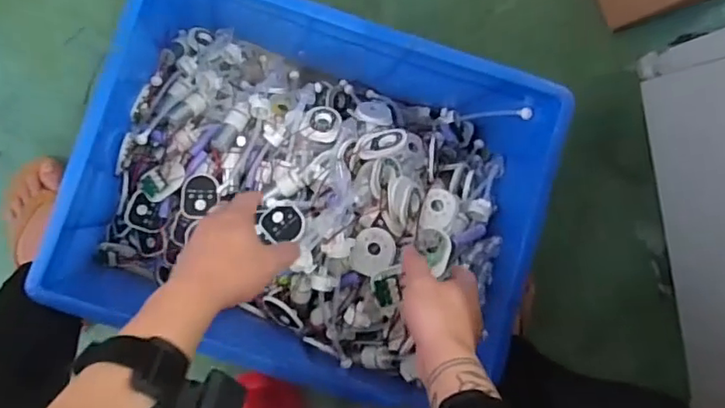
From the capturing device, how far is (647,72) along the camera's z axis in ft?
3.30

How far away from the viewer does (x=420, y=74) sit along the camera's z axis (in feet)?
2.59

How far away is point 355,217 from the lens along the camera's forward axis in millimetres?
676

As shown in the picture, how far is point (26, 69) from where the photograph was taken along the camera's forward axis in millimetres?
755

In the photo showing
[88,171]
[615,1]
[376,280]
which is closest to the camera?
[88,171]

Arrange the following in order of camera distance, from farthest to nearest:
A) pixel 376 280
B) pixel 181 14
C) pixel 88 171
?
1. pixel 181 14
2. pixel 376 280
3. pixel 88 171

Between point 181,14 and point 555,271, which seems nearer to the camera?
point 181,14

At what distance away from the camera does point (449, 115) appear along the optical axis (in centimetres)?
84.7

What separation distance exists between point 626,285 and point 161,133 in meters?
0.83

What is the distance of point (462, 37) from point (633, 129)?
0.34 meters

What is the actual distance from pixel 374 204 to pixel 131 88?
1.123 ft

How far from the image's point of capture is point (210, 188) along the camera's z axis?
2.316 feet

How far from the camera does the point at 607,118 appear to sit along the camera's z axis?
41.16 inches

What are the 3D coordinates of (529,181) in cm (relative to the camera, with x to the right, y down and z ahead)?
(20.2, -3.2, 72.9)

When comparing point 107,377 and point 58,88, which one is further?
point 58,88

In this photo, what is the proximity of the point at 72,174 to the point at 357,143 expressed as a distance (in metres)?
0.35

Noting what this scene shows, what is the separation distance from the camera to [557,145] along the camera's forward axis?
701 millimetres

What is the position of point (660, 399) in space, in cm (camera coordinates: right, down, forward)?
(21.8, 14.3, 47.1)

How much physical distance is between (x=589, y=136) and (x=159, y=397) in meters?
0.94

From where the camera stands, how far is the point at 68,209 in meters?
0.57

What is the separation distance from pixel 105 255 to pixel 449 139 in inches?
20.44

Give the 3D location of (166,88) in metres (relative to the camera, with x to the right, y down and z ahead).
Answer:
(-0.266, -0.157, 0.706)
